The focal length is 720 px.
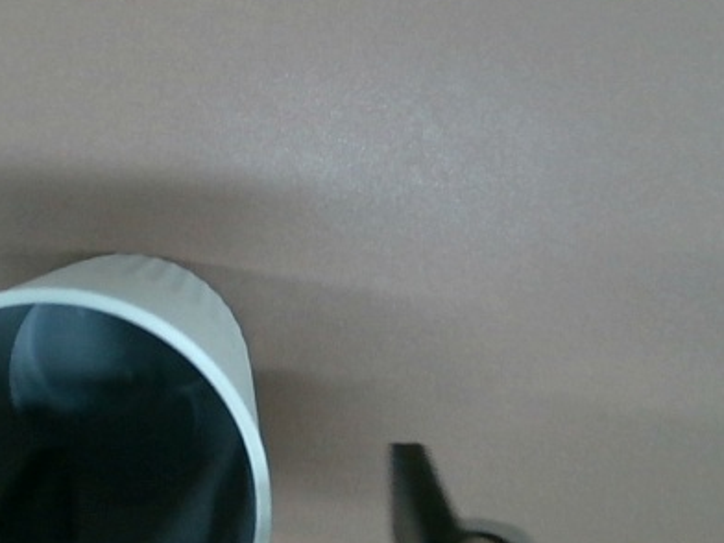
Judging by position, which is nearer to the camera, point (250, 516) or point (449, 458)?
point (250, 516)

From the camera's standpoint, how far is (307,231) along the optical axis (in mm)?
218

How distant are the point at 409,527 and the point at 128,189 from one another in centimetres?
12.7

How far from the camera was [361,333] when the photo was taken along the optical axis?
8.81 inches

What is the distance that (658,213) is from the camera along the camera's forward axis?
0.234 metres

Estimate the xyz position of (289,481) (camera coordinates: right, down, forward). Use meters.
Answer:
(-0.023, 0.065, 0.226)

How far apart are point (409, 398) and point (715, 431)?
100 mm

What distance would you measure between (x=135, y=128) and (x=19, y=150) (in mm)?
35

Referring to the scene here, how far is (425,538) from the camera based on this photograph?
12.4 cm

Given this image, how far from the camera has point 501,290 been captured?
0.752ft

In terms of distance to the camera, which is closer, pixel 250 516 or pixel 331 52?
pixel 250 516

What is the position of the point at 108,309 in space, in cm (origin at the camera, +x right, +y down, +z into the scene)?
(-5.0, 0.8, 13.7)

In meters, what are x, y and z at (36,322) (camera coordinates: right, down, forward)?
(-0.097, 0.015, 0.205)

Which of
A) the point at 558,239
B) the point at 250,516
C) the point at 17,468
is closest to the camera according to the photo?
the point at 250,516

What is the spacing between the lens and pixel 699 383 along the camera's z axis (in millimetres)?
243

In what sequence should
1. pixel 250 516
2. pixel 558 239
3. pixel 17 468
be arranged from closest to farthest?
pixel 250 516, pixel 17 468, pixel 558 239

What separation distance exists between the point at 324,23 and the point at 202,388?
116 mm

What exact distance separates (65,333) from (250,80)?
0.094 m

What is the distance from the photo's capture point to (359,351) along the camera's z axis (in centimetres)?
22.4

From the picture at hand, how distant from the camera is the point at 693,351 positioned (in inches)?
9.50

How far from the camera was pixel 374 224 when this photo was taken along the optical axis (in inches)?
8.68

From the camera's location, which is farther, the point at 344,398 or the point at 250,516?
the point at 344,398

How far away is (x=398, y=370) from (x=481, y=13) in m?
0.112
